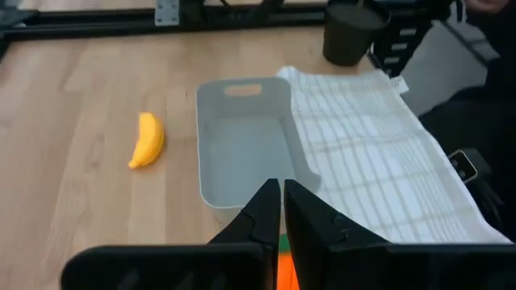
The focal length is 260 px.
(1) If a tag for the gripper must sit beside it facing away from the grey tupperware at (241, 138), should it go on the gripper's right or left side?
Solution: Right.
(2) If the gripper moves left in the camera's view, relative to the grey tupperware at (241, 138) is it heading toward it or away from it?
Solution: Toward it.
